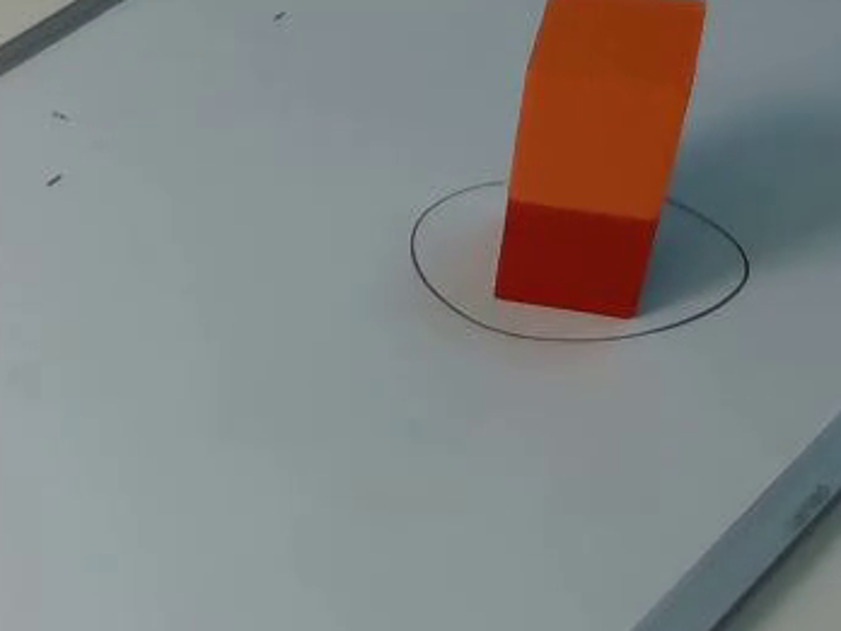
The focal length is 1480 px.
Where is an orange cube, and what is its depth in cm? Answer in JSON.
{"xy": [615, 54], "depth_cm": 45.5}
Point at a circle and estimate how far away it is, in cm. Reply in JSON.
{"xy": [699, 269], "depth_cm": 54.1}
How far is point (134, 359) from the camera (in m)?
0.53
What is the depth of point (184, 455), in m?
0.50
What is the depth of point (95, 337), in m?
0.54
